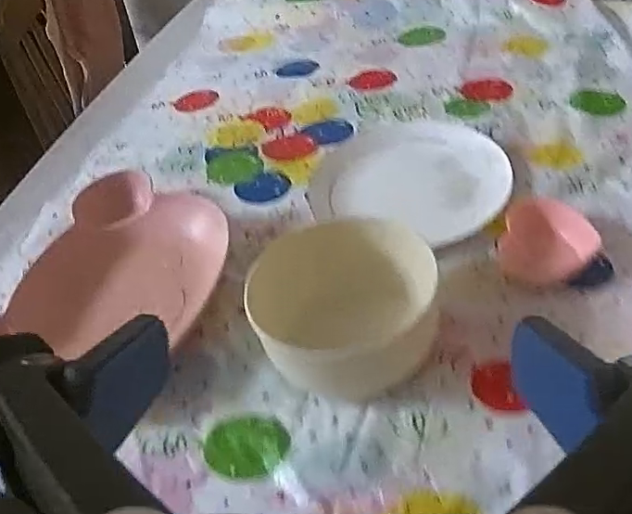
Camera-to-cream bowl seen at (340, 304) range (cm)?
Approximately 45.2 cm.

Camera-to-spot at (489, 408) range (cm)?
Approximately 37.9 cm.

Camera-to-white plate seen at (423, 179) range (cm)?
Approximately 53.4 cm.

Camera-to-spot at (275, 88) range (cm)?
Approximately 68.4 cm.

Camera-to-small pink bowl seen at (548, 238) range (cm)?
Approximately 46.0 cm.

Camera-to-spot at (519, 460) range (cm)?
Approximately 35.1 cm.

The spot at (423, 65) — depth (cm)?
Approximately 66.7 cm.

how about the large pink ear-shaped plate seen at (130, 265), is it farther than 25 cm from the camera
Yes.

